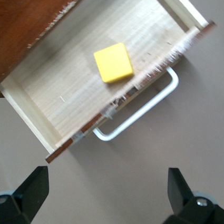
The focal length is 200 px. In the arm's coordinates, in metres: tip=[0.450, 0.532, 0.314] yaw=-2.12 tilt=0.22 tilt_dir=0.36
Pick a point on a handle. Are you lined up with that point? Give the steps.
Handle: at (140, 112)
Going straight down, the gripper lands at: (141, 125)
Offset right in the image ≈ 0.010 m
Offset up in the image ≈ 0.040 m
Image right, in the arm's axes = (cos(yaw), sin(yaw)) = (cos(-2.12), sin(-2.12)) = (-0.522, -0.853)
Image up, in the arm's axes = (-sin(yaw), cos(yaw)) = (0.853, -0.522)
Move = offset right × image right + offset up × image up = 0.010 × (-0.522, -0.853) + 0.040 × (0.853, -0.522) = (0.029, -0.029) m
Goal = tip + move = (0.450, 0.532) + (0.029, -0.029) = (0.479, 0.503) m
Length of the move = √(0.029² + (-0.029)²) = 0.041 m
Lined up (within 0.02 m)? 0.041 ≥ 0.02, so no
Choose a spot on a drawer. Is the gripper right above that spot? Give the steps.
Drawer: at (80, 92)
Going straight down, the gripper lands at: (141, 125)
Offset right in the image ≈ -0.101 m
Offset up in the image ≈ 0.075 m
Image right, in the arm's axes = (cos(yaw), sin(yaw)) = (cos(-2.12), sin(-2.12)) = (-0.522, -0.853)
Image up, in the arm's axes = (-sin(yaw), cos(yaw)) = (0.853, -0.522)
Move = offset right × image right + offset up × image up = -0.101 × (-0.522, -0.853) + 0.075 × (0.853, -0.522) = (0.117, 0.047) m
Goal = tip + move = (0.450, 0.532) + (0.117, 0.047) = (0.567, 0.579) m
Length of the move = √(0.117² + 0.047²) = 0.126 m
Lined up (within 0.02 m)? 0.126 ≥ 0.02, so no
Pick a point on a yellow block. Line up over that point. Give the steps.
Yellow block: at (113, 62)
Going straight down, the gripper lands at: (141, 125)
Offset right in the image ≈ -0.029 m
Offset up in the image ≈ 0.118 m
Image right, in the arm's axes = (cos(yaw), sin(yaw)) = (cos(-2.12), sin(-2.12)) = (-0.522, -0.853)
Image up, in the arm's axes = (-sin(yaw), cos(yaw)) = (0.853, -0.522)
Move = offset right × image right + offset up × image up = -0.029 × (-0.522, -0.853) + 0.118 × (0.853, -0.522) = (0.116, -0.037) m
Goal = tip + move = (0.450, 0.532) + (0.116, -0.037) = (0.566, 0.495) m
Length of the move = √(0.116² + (-0.037)²) = 0.122 m
Lined up before moving (within 0.02 m)? 0.122 ≥ 0.02, so no
